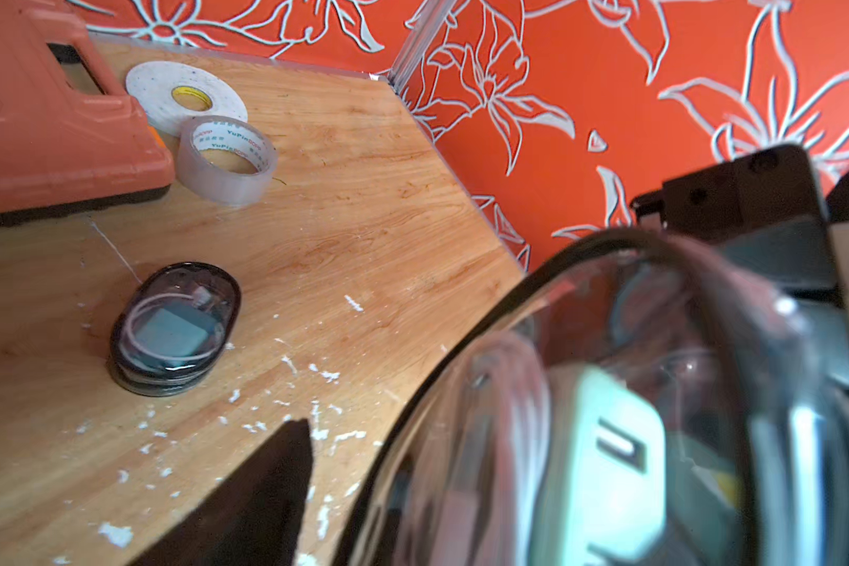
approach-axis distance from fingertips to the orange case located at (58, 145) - 23.2 cm
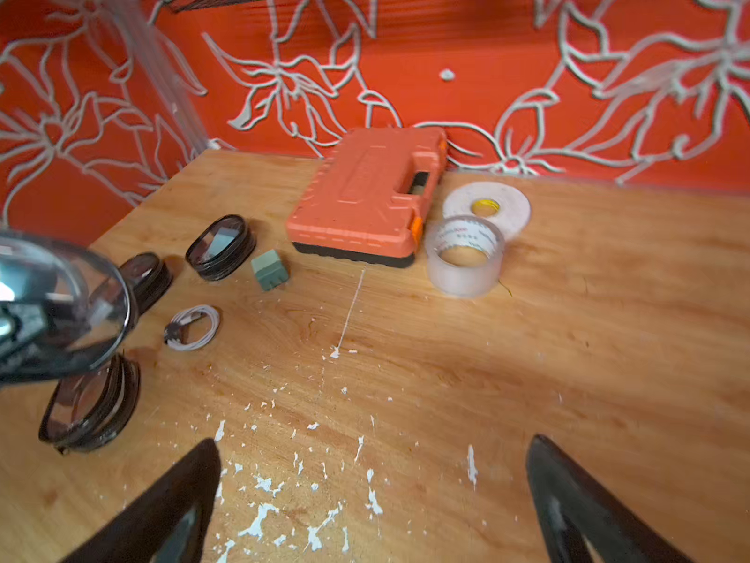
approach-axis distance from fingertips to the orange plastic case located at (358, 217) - 35.4 cm
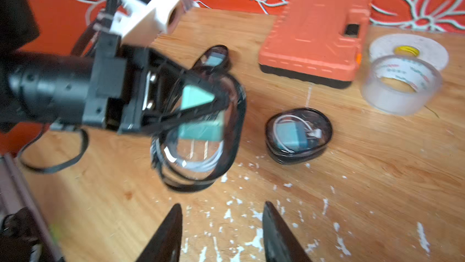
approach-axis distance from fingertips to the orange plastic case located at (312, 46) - 32.9 cm
